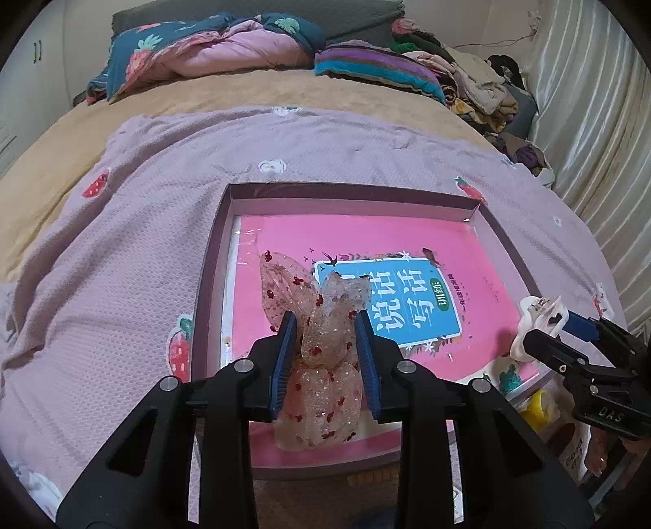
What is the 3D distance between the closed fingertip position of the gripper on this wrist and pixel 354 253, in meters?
0.11

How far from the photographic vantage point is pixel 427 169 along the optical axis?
1.184 feet

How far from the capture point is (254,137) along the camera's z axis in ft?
1.09

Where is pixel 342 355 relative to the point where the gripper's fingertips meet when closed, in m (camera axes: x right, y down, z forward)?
(0.009, 0.013, -0.012)

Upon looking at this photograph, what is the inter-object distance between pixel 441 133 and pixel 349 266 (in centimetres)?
54.9

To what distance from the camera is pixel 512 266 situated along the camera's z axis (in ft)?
0.74

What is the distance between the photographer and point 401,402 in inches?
2.49

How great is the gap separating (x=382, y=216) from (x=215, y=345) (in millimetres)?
208

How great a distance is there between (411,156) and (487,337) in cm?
30.8

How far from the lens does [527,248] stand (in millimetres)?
282

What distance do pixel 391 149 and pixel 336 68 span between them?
688 mm

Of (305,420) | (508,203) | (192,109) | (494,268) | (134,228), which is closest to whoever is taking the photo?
(305,420)

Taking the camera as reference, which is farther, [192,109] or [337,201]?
[192,109]

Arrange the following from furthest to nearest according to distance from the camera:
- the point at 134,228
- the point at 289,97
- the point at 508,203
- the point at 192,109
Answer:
the point at 289,97, the point at 192,109, the point at 508,203, the point at 134,228

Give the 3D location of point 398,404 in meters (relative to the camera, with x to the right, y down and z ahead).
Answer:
(0.022, 0.043, 0.063)

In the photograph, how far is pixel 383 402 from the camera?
2.51 inches

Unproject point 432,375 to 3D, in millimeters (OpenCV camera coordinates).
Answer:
(35, 38, 71)

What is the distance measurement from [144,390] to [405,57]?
51.60 inches

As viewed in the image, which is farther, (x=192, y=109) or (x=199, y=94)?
(x=199, y=94)

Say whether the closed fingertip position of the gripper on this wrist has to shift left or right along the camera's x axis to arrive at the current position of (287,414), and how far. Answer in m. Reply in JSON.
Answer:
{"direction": "left", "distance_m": 0.019}

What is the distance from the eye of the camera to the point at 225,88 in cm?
58.4

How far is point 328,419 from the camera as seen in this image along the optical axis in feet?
0.35

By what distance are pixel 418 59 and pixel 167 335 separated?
1.64 m

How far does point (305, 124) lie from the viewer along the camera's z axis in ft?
1.27

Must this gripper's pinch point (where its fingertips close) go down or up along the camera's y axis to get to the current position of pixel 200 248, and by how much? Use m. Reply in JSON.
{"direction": "up", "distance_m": 0.044}

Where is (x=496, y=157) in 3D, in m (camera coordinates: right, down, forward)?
(0.456, -0.271, 0.513)

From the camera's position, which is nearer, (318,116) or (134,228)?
(134,228)
